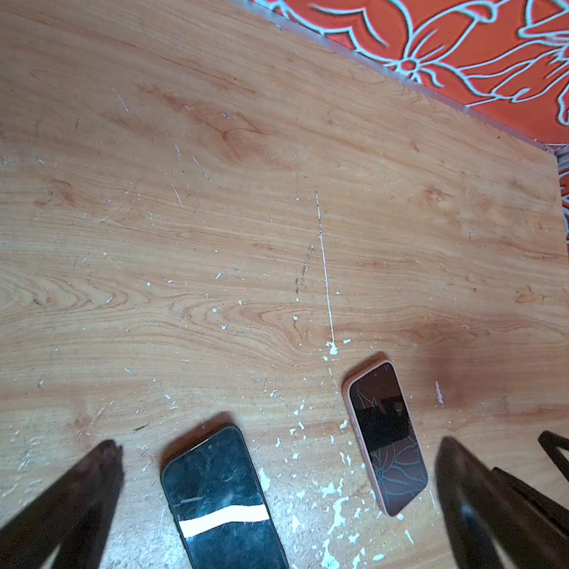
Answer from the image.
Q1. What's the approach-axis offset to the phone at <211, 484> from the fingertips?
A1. 0.109 meters

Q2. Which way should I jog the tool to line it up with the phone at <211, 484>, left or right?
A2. left

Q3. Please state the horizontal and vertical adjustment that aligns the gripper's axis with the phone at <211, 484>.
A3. left by 0.052 meters, down by 0.188 meters

